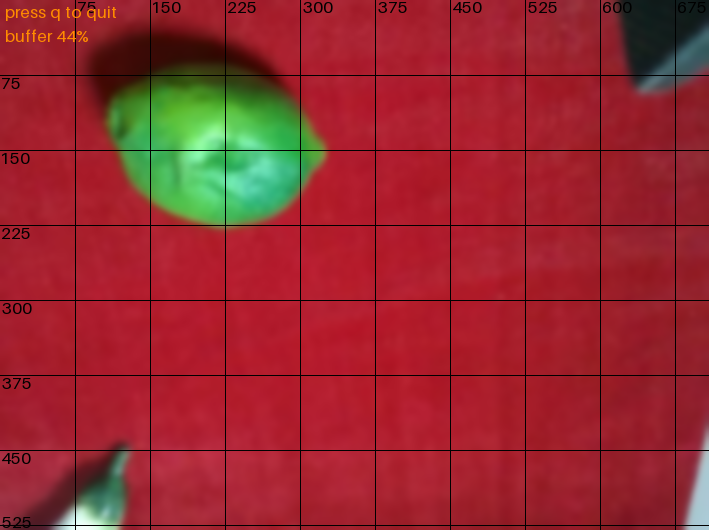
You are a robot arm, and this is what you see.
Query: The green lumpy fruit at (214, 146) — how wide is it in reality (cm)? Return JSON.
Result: {"result_cm": 8.3}
